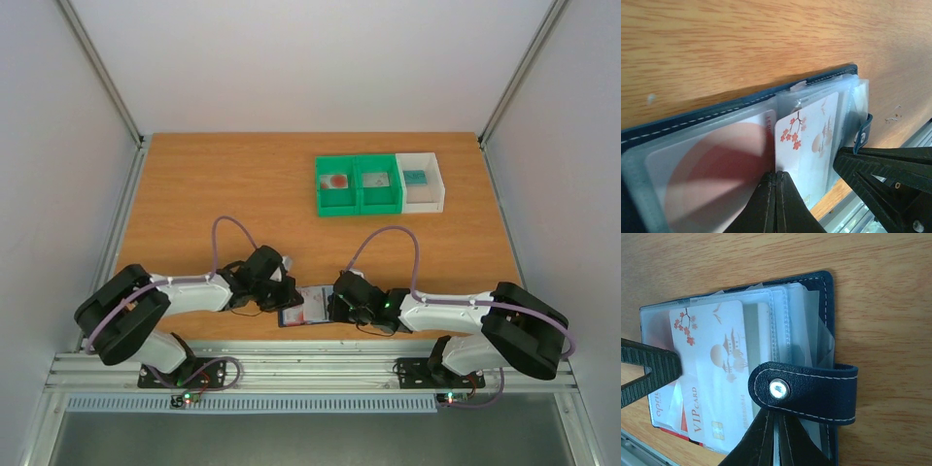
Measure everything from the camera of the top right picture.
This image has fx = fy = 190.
[request] If I'm looking through this camera, how far away is the white card located at 808,141? (Unit: meters)
[reply] It's 0.110 m away.
[request] Would the surface at 640,194 be more than 0.15 m from the camera in this shot?
[reply] No.
[request] With the surface at 764,185 as zero, what's the depth of the surface at 807,89? (Unit: meters)
[reply] My estimate is 0.027 m.
